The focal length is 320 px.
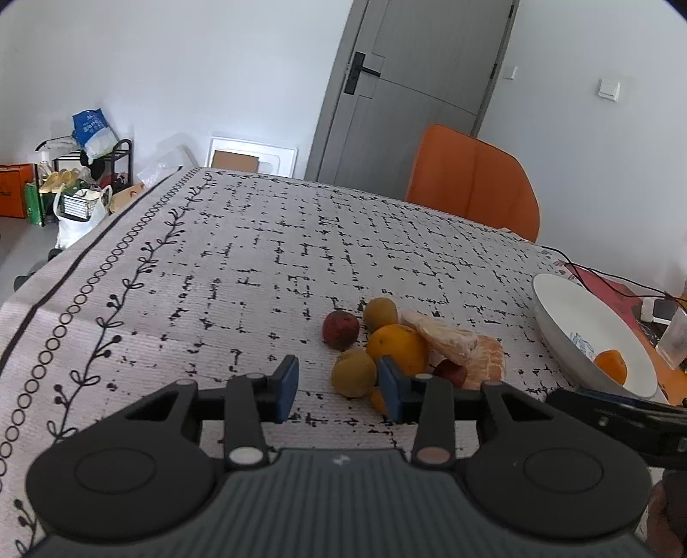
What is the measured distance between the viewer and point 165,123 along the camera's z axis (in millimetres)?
1342

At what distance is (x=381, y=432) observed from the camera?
162 millimetres

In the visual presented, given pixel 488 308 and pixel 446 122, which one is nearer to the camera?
pixel 488 308

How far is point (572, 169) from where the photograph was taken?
947mm

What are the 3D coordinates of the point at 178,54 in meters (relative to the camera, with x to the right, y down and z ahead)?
(-0.822, -1.176, 1.137)

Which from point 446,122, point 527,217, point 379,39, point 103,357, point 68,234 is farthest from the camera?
point 446,122

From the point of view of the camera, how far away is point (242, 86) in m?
1.316

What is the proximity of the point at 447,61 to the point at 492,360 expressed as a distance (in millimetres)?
1742

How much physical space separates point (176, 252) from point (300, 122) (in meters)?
1.474

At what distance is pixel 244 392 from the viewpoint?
87 mm

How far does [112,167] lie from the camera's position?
1.225 m

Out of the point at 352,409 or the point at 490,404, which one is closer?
the point at 490,404

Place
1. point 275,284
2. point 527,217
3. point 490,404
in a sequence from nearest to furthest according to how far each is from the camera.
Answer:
1. point 490,404
2. point 275,284
3. point 527,217

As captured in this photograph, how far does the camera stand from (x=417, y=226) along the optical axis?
425 millimetres

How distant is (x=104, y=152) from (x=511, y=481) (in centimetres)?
183.5

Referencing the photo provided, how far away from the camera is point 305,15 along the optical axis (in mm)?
1130

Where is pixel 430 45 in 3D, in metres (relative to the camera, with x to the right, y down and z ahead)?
(0.467, -1.258, 1.268)

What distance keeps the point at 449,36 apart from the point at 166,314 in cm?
184.5

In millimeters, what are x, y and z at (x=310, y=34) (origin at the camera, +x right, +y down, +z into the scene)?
(-152, -1231, 1199)

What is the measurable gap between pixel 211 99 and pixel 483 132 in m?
1.477

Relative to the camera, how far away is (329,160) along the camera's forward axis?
160.2 cm

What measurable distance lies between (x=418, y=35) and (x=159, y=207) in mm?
1642
